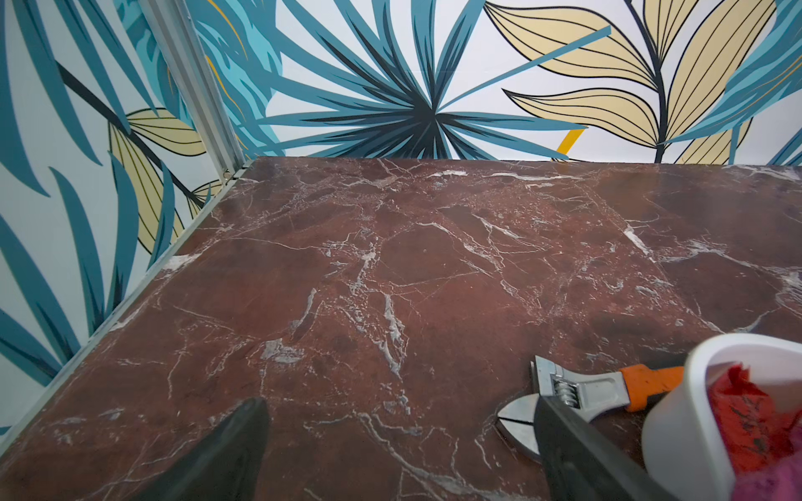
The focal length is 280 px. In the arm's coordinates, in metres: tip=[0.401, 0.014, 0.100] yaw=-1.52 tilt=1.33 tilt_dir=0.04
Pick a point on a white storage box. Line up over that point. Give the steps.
White storage box: at (686, 458)
Spot straight below the gripper: (396, 479)
Gap right in the picture ≈ 0.123 m
Gap up in the picture ≈ -0.003 m
Picture right, in the arm's axes = (cos(yaw), sin(yaw)) = (cos(-1.52), sin(-1.52)) = (0.051, -0.999)
Picture up, in the arm's axes = (-sin(yaw), cos(yaw)) = (0.999, 0.051)
Move = gap right * picture right + gap up * picture up = 0.123 * (0.051, -0.999) + (-0.003) * (0.999, 0.051) = (0.003, -0.123) m
New position = tip + move = (0.401, 0.014) + (0.003, -0.123) = (0.404, -0.109) m
Distance to move = sqrt(0.003^2 + (-0.123)^2) = 0.123 m
Lined up before moving (within 0.02 m)? 0.123 >= 0.02, so no
